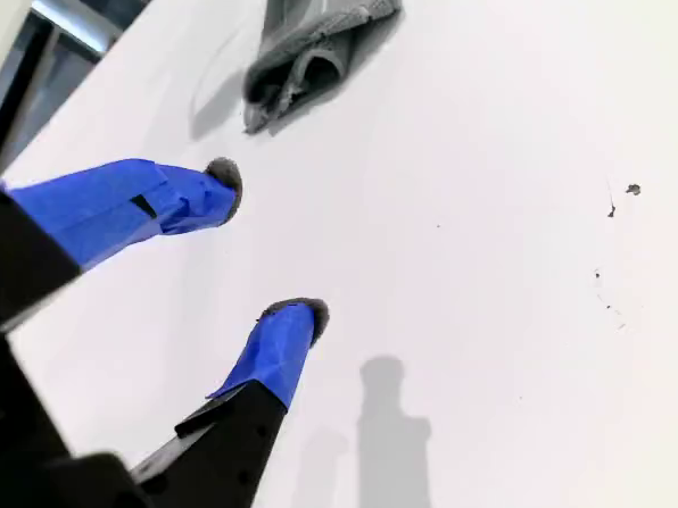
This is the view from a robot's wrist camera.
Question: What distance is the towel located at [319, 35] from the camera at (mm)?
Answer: approximately 250 millimeters

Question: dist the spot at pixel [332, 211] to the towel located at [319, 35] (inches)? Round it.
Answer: approximately 4 inches

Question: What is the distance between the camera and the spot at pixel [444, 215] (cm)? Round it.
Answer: approximately 19 centimeters

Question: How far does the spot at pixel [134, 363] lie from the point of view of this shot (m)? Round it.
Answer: approximately 0.28 meters

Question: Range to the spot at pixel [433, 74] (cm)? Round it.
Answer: approximately 22 centimeters

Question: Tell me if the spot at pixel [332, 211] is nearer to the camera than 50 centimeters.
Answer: yes

